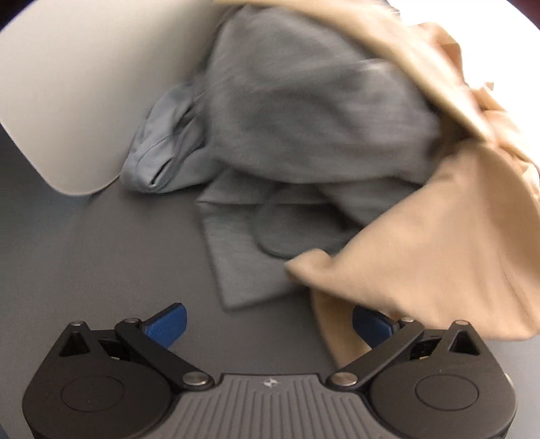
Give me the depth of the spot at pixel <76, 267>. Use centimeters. 15.7 cm
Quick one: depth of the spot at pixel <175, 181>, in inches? 6.8 in
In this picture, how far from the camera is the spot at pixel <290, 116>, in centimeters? 12.3 cm
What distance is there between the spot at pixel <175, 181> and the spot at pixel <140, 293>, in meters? 0.084 m
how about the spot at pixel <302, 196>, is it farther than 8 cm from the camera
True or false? true
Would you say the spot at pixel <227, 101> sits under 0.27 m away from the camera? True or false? true
